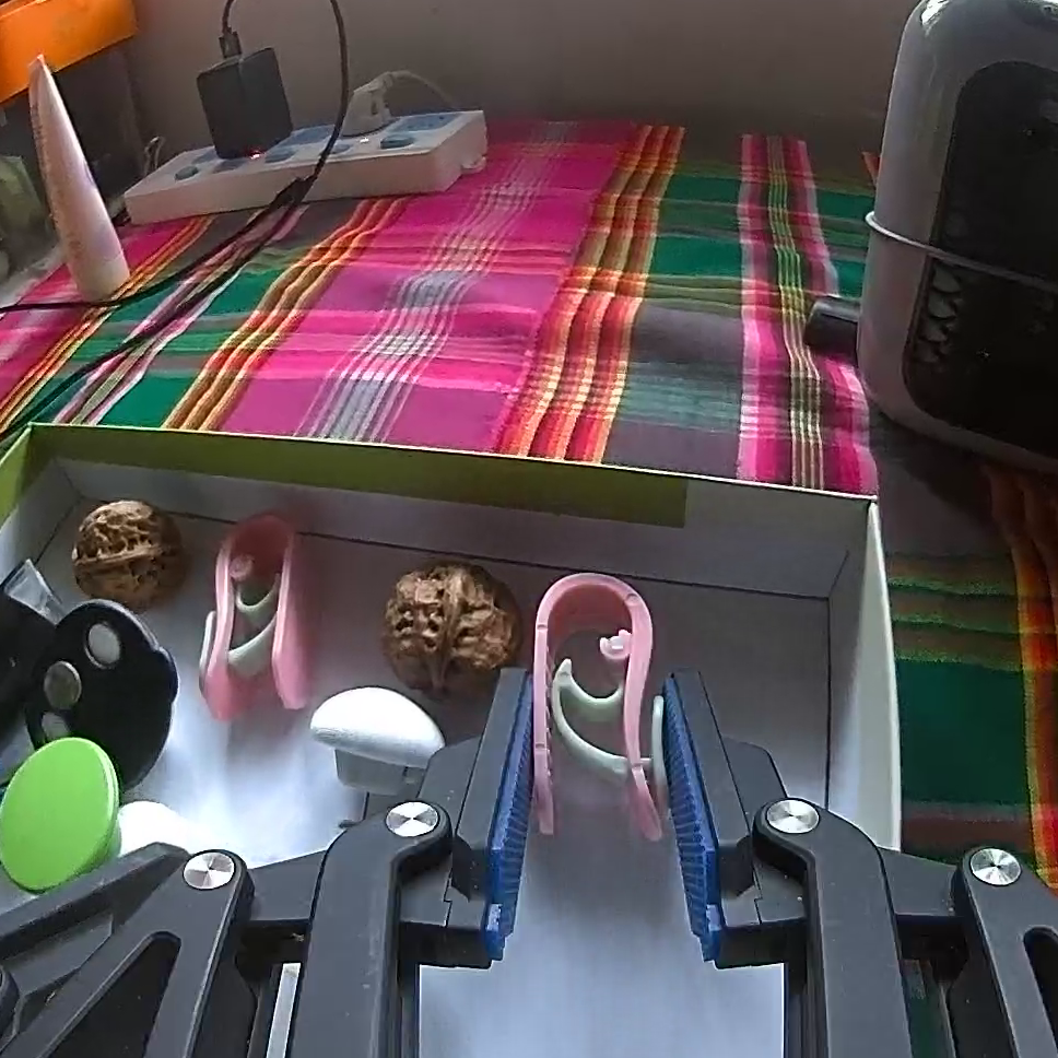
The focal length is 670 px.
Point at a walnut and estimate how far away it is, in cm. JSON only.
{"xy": [453, 627], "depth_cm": 12.2}
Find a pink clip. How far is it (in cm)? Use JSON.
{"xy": [598, 696], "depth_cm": 12.0}
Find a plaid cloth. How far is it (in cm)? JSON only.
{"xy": [489, 302], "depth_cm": 23.3}
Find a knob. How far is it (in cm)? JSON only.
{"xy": [57, 811], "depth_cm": 8.2}
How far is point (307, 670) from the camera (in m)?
0.137
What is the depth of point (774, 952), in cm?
6.5
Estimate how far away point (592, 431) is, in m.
0.188
